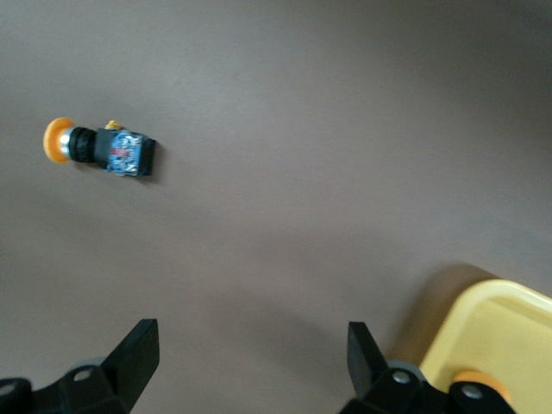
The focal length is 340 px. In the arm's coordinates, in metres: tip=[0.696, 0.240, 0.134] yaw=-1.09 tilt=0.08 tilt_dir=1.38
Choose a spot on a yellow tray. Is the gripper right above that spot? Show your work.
Yellow tray: at (495, 332)
Going straight down, the gripper lands at: (274, 265)
Gap right in the image ≈ 0.195 m
Gap up in the image ≈ -0.061 m
Image right, in the arm's axes = (cos(yaw), sin(yaw)) = (cos(-1.09), sin(-1.09)) = (0.462, -0.887)
Image up, in the arm's axes = (-sin(yaw), cos(yaw)) = (0.887, 0.462)
Move = gap right · image right + gap up · image up = 0.195 · (0.462, -0.887) + (-0.061) · (0.887, 0.462) = (0.036, -0.201) m
New position = tip + move = (0.696, 0.240) + (0.036, -0.201) = (0.732, 0.039) m
Distance to move = √(0.036² + (-0.201)²) = 0.204 m
Lined up (within 0.02 m)? 0.204 ≥ 0.02, so no
